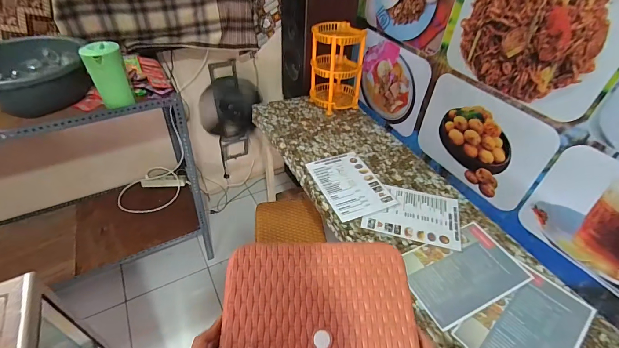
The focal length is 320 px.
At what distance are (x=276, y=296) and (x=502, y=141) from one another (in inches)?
47.03

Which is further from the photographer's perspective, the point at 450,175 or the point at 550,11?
the point at 450,175

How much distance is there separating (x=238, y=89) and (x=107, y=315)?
4.226ft

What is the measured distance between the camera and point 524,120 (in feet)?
3.860

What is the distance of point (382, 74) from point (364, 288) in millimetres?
1503

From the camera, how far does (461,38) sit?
1294 mm

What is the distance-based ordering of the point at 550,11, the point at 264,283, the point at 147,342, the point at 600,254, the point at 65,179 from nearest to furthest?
the point at 264,283 < the point at 550,11 < the point at 600,254 < the point at 147,342 < the point at 65,179

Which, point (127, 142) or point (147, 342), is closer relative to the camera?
point (147, 342)

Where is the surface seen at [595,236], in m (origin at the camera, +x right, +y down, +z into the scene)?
(0.989, 0.217, 1.101)

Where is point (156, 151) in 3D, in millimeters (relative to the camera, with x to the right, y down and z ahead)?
(-865, -128, 1797)

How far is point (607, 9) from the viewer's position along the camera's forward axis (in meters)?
0.890

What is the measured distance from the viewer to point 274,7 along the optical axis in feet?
5.333

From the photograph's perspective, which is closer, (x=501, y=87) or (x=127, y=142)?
(x=501, y=87)

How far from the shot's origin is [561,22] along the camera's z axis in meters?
0.989

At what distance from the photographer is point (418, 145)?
1.659m

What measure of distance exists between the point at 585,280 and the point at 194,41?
1.865 m

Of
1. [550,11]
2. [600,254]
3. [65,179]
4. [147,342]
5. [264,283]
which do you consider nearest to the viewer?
[264,283]

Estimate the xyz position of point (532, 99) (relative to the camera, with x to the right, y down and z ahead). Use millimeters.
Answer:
(789, -265, 1126)

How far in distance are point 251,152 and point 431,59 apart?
1191 millimetres

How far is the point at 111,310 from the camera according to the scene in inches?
58.50

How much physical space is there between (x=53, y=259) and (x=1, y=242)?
0.280 m

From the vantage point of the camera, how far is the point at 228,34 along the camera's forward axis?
4.828ft

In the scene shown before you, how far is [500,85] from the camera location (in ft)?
3.961
